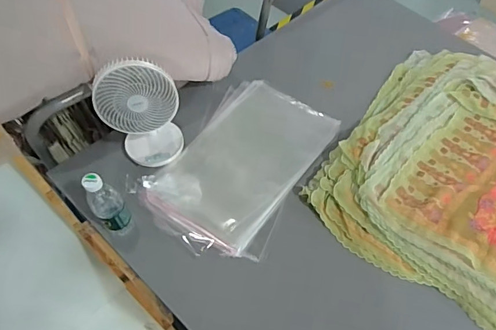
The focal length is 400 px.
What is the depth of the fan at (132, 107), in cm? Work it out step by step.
Opposite edges: (142, 60), (142, 167)
True size ≈ 23.3 cm
Size in the image = 167 − 60 = 107 px
Distance = focal length × true size / size in the image = 400 × 23.3 / 107 = 87.1 cm
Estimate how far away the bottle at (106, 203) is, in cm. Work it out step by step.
Opposite edges: (90, 172), (122, 234)
True size ≈ 14.0 cm
Size in the image = √((122 − 90)² + (234 − 172)²) = 70 px
Distance = focal length × true size / size in the image = 400 × 14.0 / 70 = 80.0 cm
